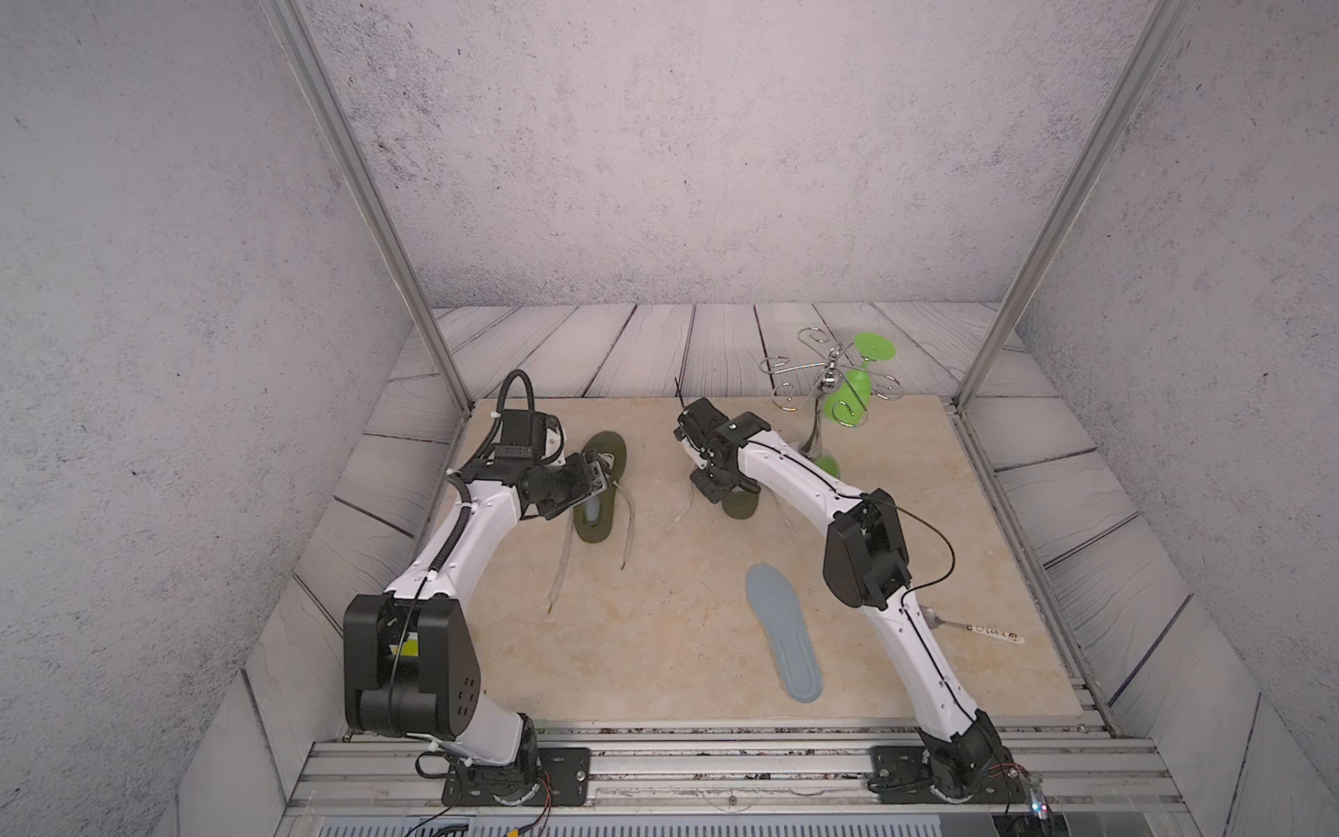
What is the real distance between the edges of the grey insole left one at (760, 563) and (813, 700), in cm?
23.8
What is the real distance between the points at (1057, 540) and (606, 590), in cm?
83.3
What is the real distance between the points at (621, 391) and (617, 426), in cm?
10.3
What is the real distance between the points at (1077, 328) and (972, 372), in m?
0.28
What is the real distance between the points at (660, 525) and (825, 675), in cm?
38.9
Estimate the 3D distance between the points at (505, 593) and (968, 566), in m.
0.84
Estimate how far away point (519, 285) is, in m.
1.05
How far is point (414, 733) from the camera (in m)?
0.45
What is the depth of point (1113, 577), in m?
0.85
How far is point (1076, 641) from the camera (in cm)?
91.8
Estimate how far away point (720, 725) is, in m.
0.81
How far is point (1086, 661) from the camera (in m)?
0.90
